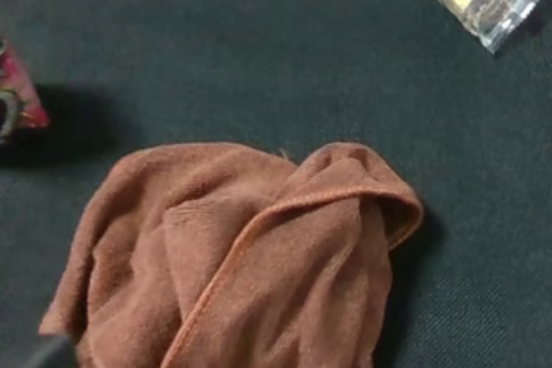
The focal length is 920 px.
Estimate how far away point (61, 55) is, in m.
0.50
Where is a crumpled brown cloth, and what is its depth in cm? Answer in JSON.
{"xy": [233, 305], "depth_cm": 35.7}
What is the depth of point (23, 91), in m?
0.44
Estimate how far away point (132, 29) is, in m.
0.51
